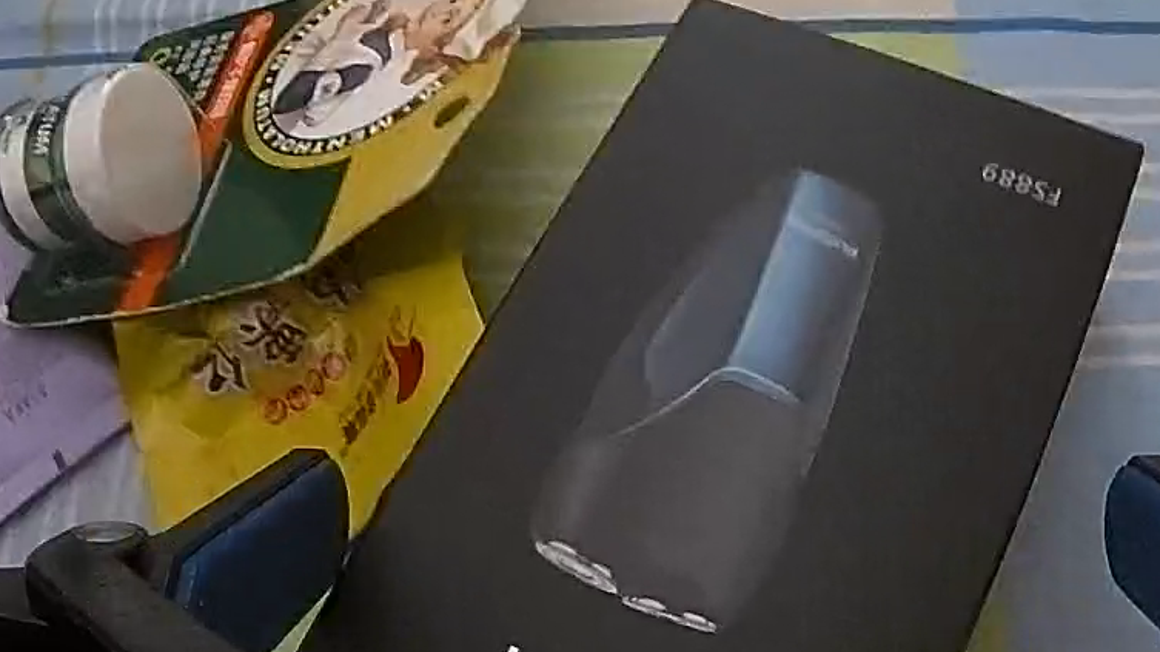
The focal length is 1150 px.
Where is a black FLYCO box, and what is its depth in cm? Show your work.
Pixel: (703, 517)
Endpoints: (487, 333), (1003, 546)
Size in the image = sqrt((1003 - 487)^2 + (546 - 333)^2) = 558 px
True size: about 7.8 cm
Distance from the camera = focal length * true size / size in the image = 1150 * 7.8 / 558 = 16.1 cm
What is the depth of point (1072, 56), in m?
0.236
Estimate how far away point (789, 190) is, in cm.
17.3
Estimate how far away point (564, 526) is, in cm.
14.6
